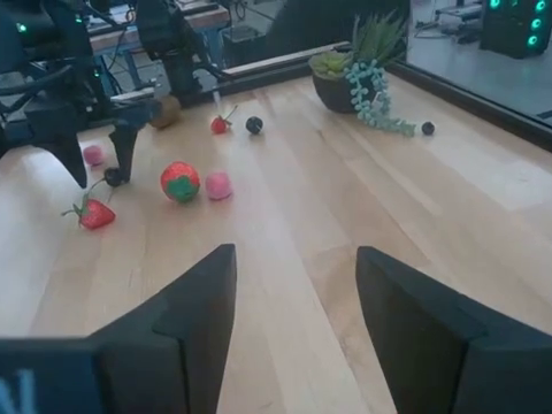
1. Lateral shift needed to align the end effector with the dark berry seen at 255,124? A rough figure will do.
Left by 2 centimetres
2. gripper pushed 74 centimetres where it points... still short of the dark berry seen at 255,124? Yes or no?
No
